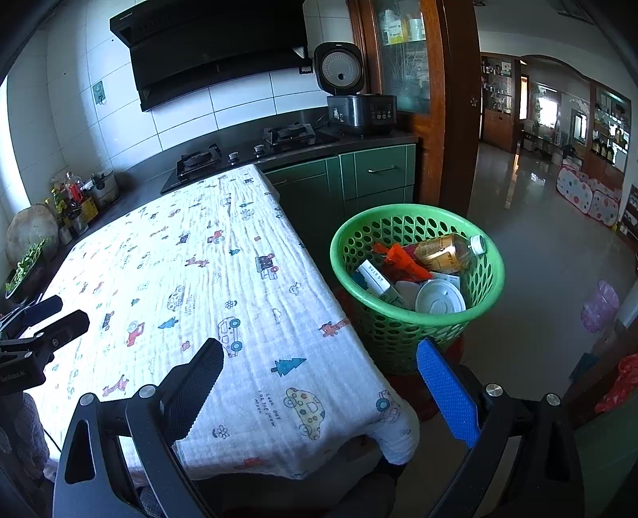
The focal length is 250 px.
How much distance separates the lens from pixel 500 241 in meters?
1.479

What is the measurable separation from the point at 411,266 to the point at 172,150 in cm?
129.3

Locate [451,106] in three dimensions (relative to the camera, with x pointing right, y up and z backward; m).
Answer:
(0.549, 0.644, -0.770)

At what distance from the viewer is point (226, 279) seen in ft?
1.027

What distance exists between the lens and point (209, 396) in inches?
7.28

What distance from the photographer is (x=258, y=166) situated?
0.821 meters

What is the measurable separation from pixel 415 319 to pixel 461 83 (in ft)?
3.493

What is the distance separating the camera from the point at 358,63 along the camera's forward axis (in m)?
0.953

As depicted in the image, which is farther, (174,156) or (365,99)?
(174,156)

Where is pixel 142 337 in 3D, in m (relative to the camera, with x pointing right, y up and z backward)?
(-0.227, -0.098, -0.244)

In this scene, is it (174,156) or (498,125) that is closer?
(174,156)

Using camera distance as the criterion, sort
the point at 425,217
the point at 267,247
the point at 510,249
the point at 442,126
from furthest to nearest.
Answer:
the point at 510,249, the point at 442,126, the point at 425,217, the point at 267,247

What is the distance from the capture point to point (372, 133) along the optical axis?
95.2cm

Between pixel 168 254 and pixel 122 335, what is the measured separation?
0.583ft

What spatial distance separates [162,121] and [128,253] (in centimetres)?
96.2

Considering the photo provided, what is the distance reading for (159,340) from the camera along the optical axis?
241 millimetres

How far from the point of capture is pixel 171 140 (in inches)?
40.51

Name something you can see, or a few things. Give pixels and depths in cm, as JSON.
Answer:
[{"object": "white carton", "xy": [375, 279], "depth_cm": 32.6}, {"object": "round white lid", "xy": [439, 301], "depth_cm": 34.9}, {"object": "amber label", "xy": [448, 249], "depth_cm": 35.2}, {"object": "green perforated basket", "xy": [415, 279], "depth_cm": 38.6}, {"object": "orange wrapper", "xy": [403, 261], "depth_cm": 37.3}]
